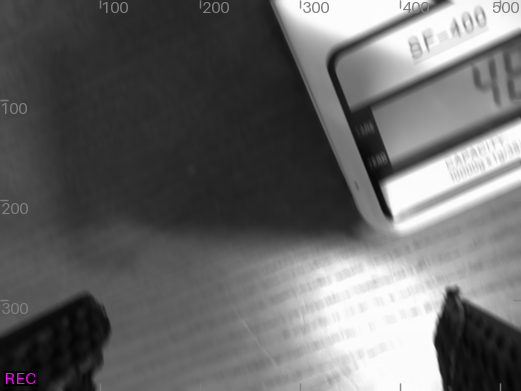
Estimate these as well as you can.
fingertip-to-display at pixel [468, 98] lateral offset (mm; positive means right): 58
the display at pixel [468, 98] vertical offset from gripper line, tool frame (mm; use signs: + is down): -53
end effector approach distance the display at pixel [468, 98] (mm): 35
